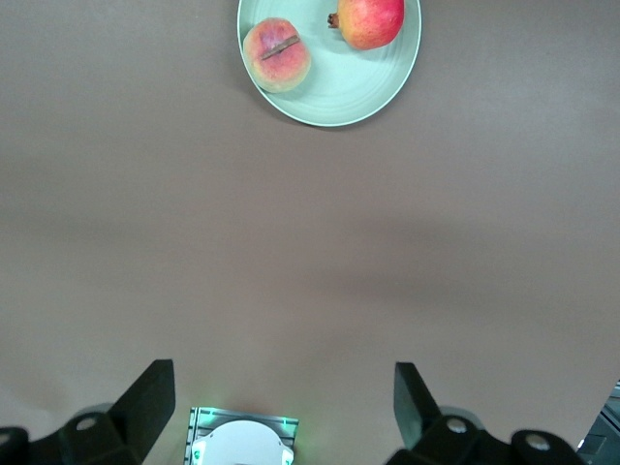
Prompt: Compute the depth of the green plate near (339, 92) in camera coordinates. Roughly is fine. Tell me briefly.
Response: The green plate near (339, 92) appears at a camera distance of 497 mm.

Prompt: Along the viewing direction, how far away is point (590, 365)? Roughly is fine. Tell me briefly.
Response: Looking through the camera, point (590, 365) is about 671 mm away.

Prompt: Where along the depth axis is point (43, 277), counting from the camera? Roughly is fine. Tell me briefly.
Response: The estimated depth of point (43, 277) from the camera is 569 mm.

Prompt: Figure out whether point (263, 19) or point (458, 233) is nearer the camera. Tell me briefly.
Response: Between point (458, 233) and point (263, 19), the one more in the foreground is point (263, 19).

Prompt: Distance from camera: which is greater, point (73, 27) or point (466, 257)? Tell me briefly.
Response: Checking point (73, 27) against point (466, 257), the farther from the camera turns out to be point (466, 257).

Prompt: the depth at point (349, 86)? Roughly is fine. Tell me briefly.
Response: The estimated depth of point (349, 86) from the camera is 495 mm.

